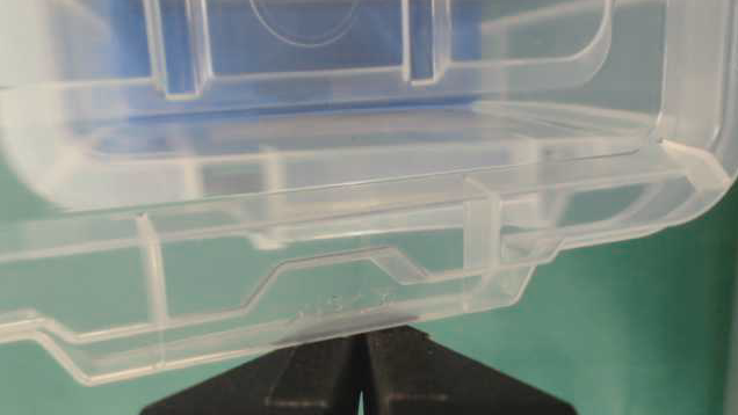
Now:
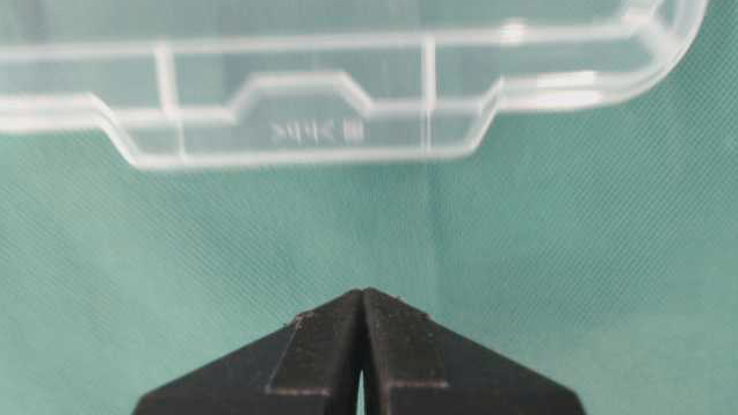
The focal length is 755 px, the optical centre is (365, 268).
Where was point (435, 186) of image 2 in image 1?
out of view
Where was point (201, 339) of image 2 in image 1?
out of view
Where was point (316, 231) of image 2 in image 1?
out of view
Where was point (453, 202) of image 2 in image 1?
out of view
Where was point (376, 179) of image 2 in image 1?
out of view
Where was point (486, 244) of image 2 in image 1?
out of view
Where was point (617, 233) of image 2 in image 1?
out of view
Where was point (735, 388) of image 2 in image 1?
[63, 384]
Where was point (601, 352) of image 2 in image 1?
out of view
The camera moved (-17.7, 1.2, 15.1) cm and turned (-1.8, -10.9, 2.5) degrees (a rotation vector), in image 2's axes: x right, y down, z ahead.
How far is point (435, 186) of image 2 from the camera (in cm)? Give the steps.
Match in image 1: out of view, so can't triangulate
Estimated depth ≈ 20.2 cm
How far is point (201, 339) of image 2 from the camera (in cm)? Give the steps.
Match in image 1: out of view, so can't triangulate
Estimated depth ≈ 20.9 cm
